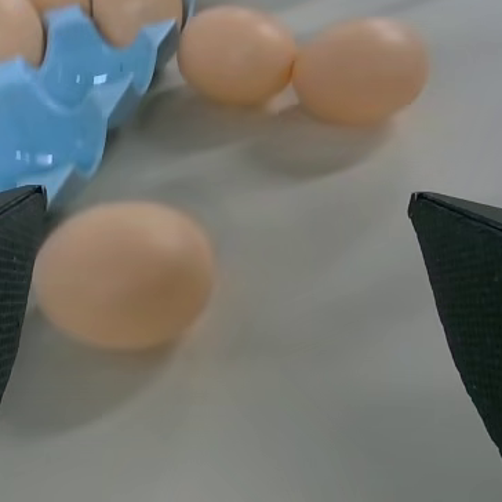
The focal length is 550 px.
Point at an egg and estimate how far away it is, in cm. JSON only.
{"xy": [124, 273], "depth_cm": 13.7}
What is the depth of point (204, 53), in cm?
20.7
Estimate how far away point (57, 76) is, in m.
0.221
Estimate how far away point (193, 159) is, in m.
0.204
